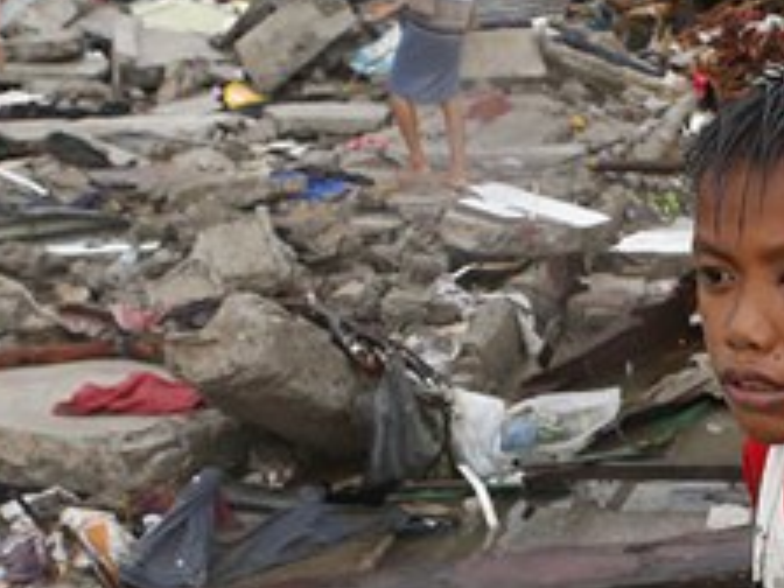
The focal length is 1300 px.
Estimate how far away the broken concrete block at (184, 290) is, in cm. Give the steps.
Edge pixels: (144, 298), (221, 278)
True span ≈ 34.8 cm
Span in the image = √((221 - 144)² + (298 - 278)²) = 80 px
Depth = focal length × true span / span in the image = 1300 × 34.8 / 80 = 565.5 cm
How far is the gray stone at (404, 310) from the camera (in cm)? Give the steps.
Edge pixels: (379, 306), (428, 306)
True span ≈ 20.3 cm
Span in the image = 428 - 379 = 49 px
Depth = focal length × true span / span in the image = 1300 × 20.3 / 49 = 538.6 cm
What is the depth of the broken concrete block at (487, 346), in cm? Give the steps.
Edge pixels: (492, 297), (492, 394)
True span ≈ 37.2 cm
Span in the image = 394 - 297 = 97 px
Depth = focal length × true span / span in the image = 1300 × 37.2 / 97 = 498.6 cm
